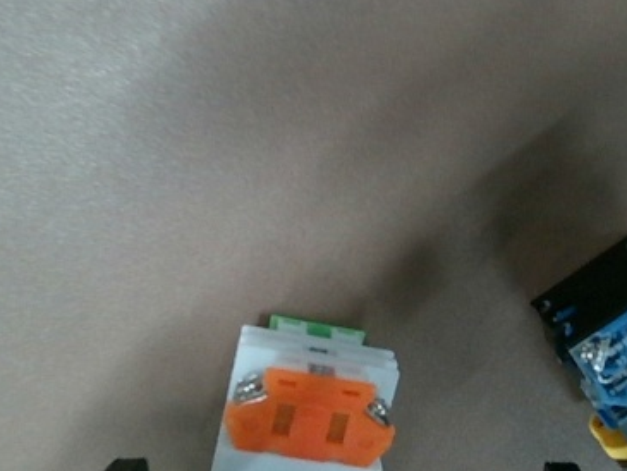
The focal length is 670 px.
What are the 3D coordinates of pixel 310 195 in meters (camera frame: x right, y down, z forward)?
(0.000, -0.010, 0.159)

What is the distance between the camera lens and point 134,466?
0.493 ft

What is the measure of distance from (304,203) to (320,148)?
14 millimetres

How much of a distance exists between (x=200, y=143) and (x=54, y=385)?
71mm

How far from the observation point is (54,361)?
0.170 meters

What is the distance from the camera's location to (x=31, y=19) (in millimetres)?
148

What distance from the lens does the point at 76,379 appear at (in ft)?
0.562

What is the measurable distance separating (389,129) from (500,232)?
0.128 ft

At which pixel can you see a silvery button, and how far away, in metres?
(303, 449), 0.150 metres

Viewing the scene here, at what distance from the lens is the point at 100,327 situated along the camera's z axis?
6.60 inches

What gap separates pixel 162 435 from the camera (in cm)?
17.7

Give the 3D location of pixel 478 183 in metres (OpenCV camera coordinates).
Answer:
(0.041, -0.013, 0.162)

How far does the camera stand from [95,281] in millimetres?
164

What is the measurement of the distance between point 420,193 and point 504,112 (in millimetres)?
28

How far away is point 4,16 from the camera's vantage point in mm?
148
